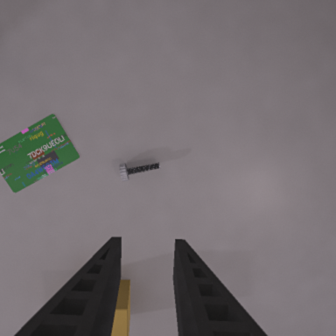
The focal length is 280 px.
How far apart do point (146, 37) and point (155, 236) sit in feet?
0.701

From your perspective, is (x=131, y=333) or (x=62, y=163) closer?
(x=62, y=163)

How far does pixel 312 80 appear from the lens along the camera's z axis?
297 millimetres

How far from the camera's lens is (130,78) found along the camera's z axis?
0.282 m

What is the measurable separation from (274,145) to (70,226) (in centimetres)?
24.4

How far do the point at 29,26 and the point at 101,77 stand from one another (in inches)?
3.31

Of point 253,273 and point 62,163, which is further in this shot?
point 253,273

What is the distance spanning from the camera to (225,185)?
1.032 feet

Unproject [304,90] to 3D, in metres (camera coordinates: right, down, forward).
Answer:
(0.140, -0.080, 0.298)

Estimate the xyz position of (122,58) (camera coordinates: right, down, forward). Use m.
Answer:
(-0.046, -0.110, 0.277)

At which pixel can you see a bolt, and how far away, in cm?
(135, 170), 28.9 cm

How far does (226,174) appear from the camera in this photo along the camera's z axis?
0.312m

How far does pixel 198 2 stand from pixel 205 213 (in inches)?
8.57

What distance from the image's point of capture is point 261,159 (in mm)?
311

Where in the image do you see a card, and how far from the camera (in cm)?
(33, 153), 28.9 cm

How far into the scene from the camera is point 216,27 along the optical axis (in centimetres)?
27.8

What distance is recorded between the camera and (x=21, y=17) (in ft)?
0.855

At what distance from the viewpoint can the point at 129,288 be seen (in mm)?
314
